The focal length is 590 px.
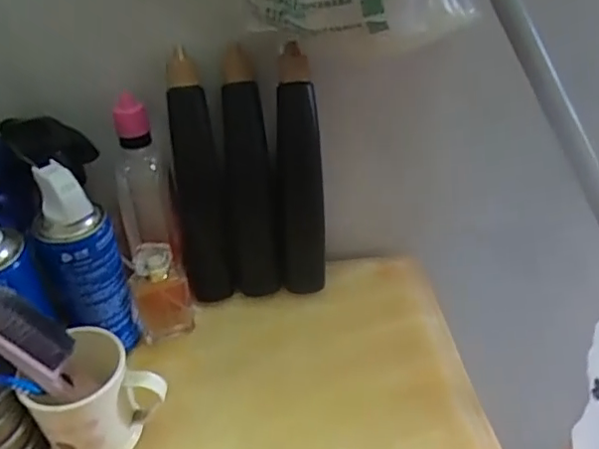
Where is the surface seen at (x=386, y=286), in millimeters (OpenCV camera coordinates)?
(99, 70, 668)

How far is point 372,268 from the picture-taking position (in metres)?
0.69

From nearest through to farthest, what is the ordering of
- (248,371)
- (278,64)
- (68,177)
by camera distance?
(68,177) < (278,64) < (248,371)

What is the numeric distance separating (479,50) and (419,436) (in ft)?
1.20

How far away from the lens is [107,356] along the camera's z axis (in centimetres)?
51.3

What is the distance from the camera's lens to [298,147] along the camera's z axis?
0.59m

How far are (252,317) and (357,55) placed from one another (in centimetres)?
29.3

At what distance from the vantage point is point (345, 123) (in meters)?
0.64

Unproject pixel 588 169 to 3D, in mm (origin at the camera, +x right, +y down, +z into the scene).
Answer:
(366, -70, 746)

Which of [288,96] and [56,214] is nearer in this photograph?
[56,214]

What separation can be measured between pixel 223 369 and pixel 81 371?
138 mm

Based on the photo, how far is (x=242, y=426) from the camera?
21.68 inches

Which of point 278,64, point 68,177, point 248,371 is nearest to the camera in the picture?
point 68,177

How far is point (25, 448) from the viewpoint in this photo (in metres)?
0.49

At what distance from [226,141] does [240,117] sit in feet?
0.10

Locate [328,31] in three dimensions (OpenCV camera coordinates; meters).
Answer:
(0.022, -0.149, 0.459)

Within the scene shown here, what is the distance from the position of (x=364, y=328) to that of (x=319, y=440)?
0.13 metres

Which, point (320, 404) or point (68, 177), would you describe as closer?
point (68, 177)

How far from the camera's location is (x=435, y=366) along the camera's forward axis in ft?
1.95

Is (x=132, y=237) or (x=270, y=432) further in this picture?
(x=132, y=237)

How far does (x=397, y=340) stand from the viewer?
24.19 inches

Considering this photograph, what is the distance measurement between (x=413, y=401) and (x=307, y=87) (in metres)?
0.31

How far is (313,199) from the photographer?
63.8 centimetres
